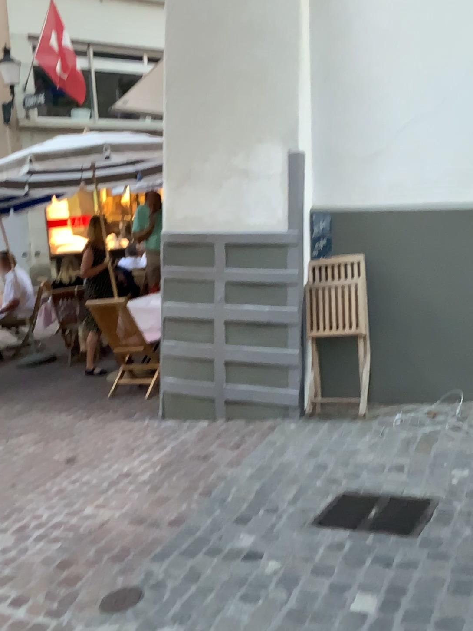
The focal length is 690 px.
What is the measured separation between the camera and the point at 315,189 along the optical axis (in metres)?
4.61

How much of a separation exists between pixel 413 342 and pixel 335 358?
0.52 meters

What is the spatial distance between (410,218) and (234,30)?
5.56 feet

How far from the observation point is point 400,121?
14.0ft

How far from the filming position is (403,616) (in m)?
2.37

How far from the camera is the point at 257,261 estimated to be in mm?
4667

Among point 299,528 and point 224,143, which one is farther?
point 224,143

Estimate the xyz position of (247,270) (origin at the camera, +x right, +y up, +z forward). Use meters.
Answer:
(0.08, 0.30, 4.70)

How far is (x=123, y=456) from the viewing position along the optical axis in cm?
459

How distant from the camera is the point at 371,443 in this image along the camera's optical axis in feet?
13.3

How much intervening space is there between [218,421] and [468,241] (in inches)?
82.2

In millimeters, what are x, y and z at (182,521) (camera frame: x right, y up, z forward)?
(-267, -1022, 3450)

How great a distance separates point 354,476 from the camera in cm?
366

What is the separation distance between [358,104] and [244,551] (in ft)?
9.21

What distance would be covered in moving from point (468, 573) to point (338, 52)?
3186 millimetres

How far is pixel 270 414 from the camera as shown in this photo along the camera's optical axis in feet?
15.6

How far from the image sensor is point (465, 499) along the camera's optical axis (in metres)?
3.18

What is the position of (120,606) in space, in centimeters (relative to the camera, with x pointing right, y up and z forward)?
(-46, -116, 277)

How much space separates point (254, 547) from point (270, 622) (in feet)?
1.94
